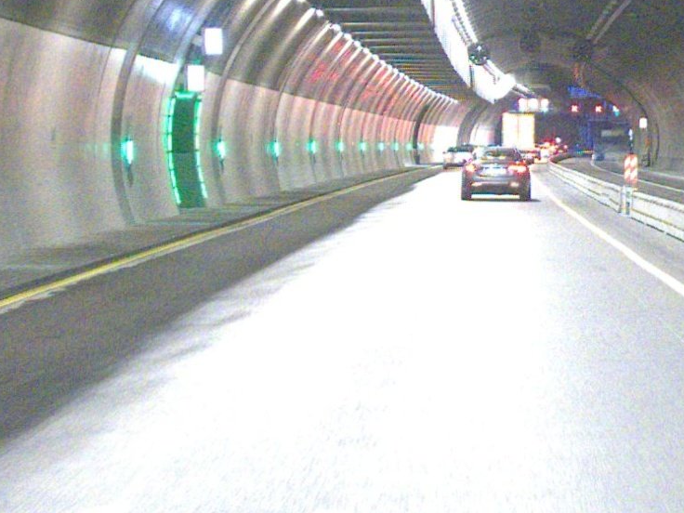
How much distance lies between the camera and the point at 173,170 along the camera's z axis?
59.1 metres

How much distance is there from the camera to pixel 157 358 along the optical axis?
21972 millimetres

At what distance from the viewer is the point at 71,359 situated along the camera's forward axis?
21.7 meters

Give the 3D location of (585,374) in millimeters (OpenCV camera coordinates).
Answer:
(1567, 749, 20424)

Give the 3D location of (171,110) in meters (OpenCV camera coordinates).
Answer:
(-3.15, -2.70, 59.18)

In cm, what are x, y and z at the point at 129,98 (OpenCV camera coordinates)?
(-347, -257, 5219)

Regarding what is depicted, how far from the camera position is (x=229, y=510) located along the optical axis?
13.1 metres

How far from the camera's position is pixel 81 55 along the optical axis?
45.9 metres

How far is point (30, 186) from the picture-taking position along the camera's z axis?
1639 inches

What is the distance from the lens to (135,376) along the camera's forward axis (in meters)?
19.9

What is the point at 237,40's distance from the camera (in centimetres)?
6431

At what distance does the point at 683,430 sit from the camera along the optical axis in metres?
16.8
